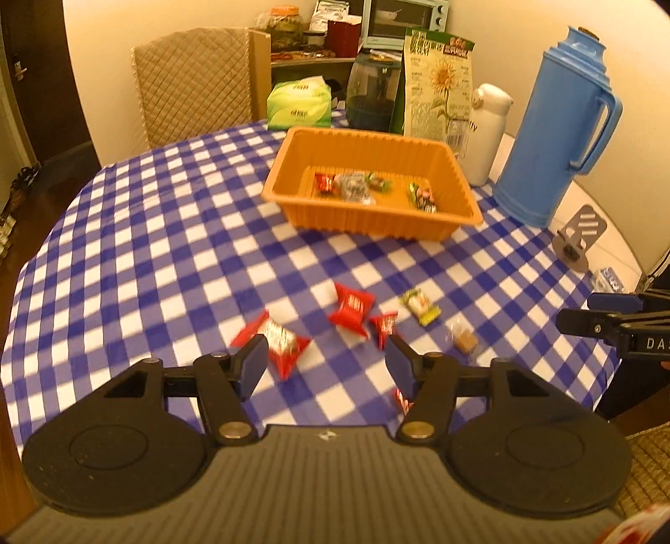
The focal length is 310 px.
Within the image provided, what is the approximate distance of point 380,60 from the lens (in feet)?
1.646

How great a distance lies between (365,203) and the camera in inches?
16.59

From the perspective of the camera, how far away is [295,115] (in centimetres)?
57.5

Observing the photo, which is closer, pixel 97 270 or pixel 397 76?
pixel 97 270

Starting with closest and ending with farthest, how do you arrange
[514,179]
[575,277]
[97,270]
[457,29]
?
1. [97,270]
2. [575,277]
3. [514,179]
4. [457,29]

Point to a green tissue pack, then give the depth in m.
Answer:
(300,104), 0.565 m

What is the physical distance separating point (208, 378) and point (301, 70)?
1.309m

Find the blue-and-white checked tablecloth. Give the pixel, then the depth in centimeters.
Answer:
[167,234], 39.3 centimeters

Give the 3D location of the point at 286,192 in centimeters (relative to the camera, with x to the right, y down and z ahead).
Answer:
(-5.5, -9.8, 41.1)

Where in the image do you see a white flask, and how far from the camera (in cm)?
(488, 134), 44.0 cm

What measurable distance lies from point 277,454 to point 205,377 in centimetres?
4.0

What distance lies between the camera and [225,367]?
0.097 meters

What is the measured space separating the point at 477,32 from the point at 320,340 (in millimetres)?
1415

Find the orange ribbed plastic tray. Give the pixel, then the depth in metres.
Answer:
(369,218), 0.377 metres

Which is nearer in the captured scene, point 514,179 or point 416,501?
point 416,501

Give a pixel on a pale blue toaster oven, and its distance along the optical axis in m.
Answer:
(401, 18), 1.017 m

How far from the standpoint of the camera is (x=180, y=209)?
427 millimetres

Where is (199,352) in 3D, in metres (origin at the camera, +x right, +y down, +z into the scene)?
(-0.128, 0.089, 0.288)

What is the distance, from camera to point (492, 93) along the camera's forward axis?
0.395 meters

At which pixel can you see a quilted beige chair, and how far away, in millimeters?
(188, 84), 893 millimeters

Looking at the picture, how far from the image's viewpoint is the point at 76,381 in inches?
9.51

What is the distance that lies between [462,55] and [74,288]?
2.582 feet

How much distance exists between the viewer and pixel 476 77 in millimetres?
1090
